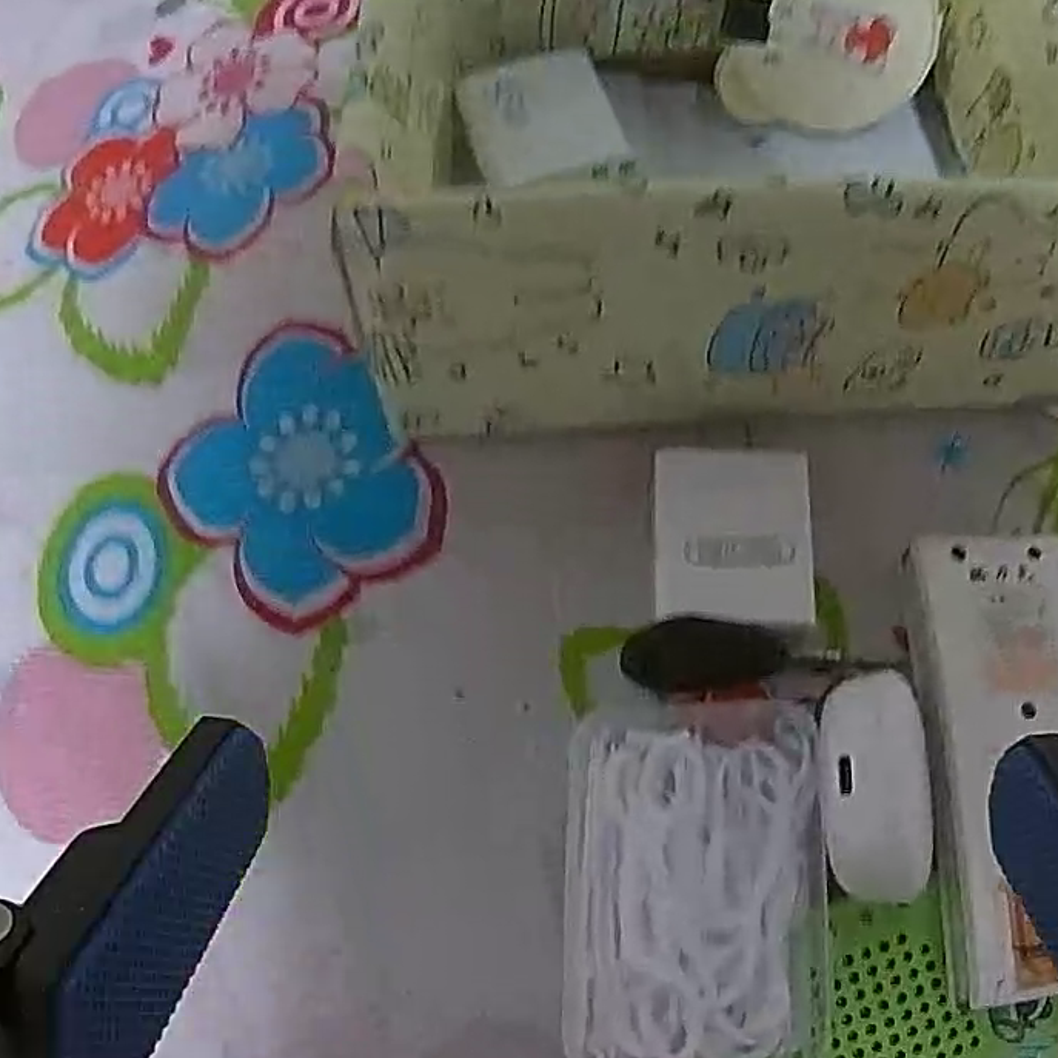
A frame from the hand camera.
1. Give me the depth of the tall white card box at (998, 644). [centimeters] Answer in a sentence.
Seen from the camera, the tall white card box at (998, 644) lies at a depth of 22.0 centimeters.
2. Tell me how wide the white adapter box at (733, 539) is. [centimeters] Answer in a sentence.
The width across the white adapter box at (733, 539) works out to 3.9 centimeters.
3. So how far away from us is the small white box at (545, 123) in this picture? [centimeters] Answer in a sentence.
The depth of the small white box at (545, 123) is 27.4 centimeters.
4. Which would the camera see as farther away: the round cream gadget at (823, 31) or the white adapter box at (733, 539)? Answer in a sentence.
Between the round cream gadget at (823, 31) and the white adapter box at (733, 539), the greater distance from the camera belongs to the round cream gadget.
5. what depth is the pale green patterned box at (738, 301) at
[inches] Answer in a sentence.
Looking through the camera, the pale green patterned box at (738, 301) is about 8.1 inches away.
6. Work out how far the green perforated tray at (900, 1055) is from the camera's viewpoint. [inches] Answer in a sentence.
The depth of the green perforated tray at (900, 1055) is 7.4 inches.
